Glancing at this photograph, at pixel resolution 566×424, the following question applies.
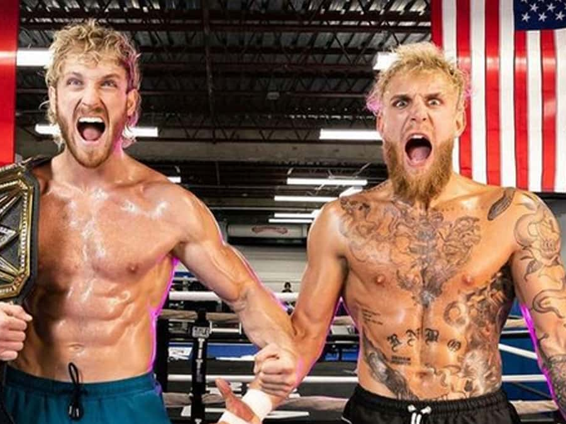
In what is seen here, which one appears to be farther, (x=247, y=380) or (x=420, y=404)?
(x=247, y=380)

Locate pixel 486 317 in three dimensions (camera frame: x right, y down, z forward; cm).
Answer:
(54, 28, 181)

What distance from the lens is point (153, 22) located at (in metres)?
8.46

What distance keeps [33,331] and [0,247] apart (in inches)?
11.3

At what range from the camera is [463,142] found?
389 cm

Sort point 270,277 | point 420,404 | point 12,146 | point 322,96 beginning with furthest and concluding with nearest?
1. point 270,277
2. point 322,96
3. point 12,146
4. point 420,404

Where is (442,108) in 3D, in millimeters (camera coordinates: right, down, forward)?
(432, -282, 1844)

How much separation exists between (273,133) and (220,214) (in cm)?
1034

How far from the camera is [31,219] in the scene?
1.59 m

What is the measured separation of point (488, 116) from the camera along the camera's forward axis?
12.8 ft

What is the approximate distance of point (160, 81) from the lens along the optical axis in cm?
1196

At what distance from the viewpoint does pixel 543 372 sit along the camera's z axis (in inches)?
71.0

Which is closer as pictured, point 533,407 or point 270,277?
point 533,407

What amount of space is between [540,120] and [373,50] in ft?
22.1

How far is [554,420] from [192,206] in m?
2.25

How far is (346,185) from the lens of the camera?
17.3 m

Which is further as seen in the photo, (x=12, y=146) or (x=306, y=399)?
(x=12, y=146)

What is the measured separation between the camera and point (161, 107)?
518 inches

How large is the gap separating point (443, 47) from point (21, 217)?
2.91m

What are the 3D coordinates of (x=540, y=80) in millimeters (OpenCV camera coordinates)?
(1458, -749, 3870)

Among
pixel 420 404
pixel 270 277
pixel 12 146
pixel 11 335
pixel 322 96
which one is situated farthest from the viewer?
pixel 270 277

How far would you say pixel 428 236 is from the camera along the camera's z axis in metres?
1.87

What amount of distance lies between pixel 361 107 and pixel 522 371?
7.30 metres
